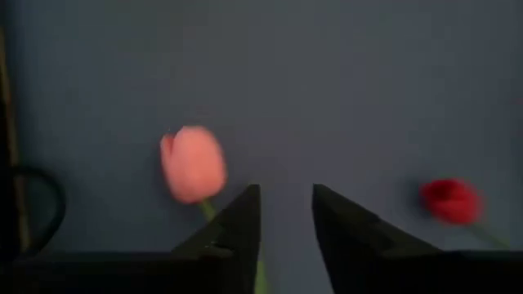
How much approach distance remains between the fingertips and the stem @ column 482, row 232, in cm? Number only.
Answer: 11.1
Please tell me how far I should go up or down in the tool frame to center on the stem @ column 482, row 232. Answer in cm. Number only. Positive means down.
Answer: 10.3
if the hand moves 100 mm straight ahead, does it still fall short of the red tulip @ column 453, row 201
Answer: No.
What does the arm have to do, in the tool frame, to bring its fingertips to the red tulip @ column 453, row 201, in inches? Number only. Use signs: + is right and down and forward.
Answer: (5.3, 2.0, 3.1)
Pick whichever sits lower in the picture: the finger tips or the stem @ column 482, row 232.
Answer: The stem @ column 482, row 232.
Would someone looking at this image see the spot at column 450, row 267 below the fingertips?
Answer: Yes.
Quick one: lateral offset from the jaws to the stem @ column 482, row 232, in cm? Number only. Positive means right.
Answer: 19.7
